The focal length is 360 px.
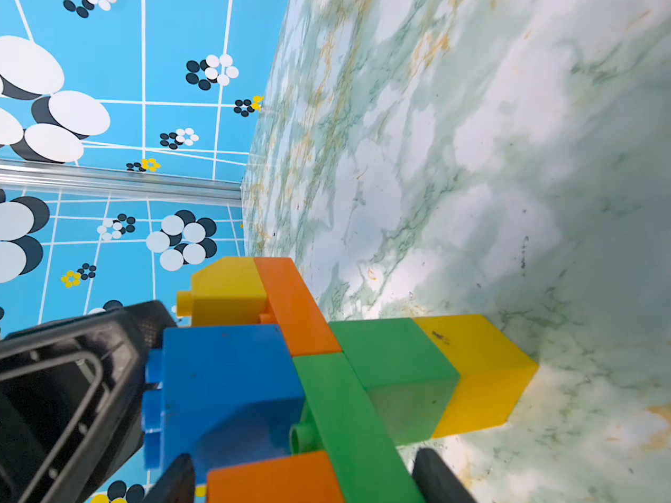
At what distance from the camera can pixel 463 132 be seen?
18.6cm

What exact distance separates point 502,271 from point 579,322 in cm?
3.5

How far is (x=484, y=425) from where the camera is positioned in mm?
146

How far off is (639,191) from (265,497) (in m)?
0.13

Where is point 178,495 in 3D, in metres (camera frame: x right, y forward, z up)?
(-0.036, 0.074, -0.052)

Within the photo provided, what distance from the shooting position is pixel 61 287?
1.969ft

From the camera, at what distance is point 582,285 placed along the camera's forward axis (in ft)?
0.44

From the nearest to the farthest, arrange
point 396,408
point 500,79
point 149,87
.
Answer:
point 396,408, point 500,79, point 149,87

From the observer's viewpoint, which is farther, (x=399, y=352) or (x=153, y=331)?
(x=399, y=352)

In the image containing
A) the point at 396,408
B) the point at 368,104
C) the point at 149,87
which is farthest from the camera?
the point at 149,87

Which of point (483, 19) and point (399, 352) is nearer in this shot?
point (399, 352)

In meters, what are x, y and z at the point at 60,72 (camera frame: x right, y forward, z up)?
(-0.438, 0.524, 0.265)

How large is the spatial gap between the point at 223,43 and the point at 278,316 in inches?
21.52

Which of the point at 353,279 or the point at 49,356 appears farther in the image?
the point at 353,279

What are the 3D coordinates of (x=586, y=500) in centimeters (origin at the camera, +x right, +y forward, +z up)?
(8.3, 12.6, -7.9)

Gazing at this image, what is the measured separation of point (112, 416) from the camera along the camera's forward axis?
9.7cm

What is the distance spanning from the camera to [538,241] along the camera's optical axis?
0.15 m

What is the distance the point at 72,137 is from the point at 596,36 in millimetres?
773

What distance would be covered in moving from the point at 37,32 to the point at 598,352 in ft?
2.30

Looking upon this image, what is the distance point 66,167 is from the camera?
26.65 inches

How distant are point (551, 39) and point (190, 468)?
18.4cm

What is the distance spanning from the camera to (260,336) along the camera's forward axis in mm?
109

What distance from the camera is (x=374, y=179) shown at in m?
0.26
